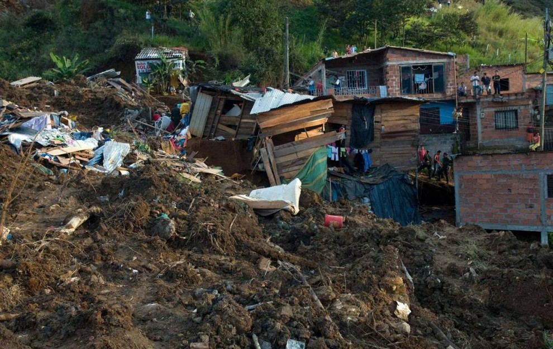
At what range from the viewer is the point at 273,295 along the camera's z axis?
232 inches

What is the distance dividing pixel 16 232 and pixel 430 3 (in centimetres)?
4045

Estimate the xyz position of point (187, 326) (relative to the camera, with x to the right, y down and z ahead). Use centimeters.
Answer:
(-79, 136, 537)

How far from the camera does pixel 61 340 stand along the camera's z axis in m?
4.97

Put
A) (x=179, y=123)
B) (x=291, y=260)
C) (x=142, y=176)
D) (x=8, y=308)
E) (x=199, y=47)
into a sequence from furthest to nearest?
(x=199, y=47), (x=179, y=123), (x=142, y=176), (x=291, y=260), (x=8, y=308)

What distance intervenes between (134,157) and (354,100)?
8.86 m

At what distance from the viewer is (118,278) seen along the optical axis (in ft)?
21.6

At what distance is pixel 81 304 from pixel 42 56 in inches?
1180

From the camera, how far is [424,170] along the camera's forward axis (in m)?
21.1

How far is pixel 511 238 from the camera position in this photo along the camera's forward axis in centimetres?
968

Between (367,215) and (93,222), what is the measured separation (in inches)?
207

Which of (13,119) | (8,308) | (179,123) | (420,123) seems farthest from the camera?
(420,123)

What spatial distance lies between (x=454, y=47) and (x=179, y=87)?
57.1ft

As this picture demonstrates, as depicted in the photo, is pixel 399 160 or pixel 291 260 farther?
pixel 399 160

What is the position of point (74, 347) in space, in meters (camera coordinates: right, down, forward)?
(-1.62, 1.38, 4.79)

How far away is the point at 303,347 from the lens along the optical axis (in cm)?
515

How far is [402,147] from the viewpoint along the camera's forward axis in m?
20.0

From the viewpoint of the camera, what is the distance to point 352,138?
64.7 feet

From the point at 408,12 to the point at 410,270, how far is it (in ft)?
93.1

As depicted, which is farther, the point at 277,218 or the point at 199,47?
the point at 199,47

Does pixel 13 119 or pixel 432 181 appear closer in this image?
pixel 13 119

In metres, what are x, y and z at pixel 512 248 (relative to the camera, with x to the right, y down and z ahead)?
(3.64, 1.14, 9.27)

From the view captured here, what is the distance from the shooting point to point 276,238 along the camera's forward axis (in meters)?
8.88
